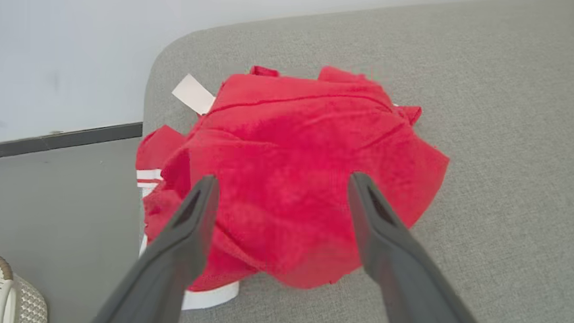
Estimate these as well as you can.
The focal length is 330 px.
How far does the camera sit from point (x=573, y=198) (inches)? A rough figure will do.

~12 inches

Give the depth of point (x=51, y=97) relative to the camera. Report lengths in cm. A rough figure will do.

~62 centimetres

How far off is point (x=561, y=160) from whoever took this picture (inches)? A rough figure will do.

~12 inches

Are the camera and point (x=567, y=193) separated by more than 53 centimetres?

no

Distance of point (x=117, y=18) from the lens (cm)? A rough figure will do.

~52 centimetres

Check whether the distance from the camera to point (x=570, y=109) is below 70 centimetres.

yes

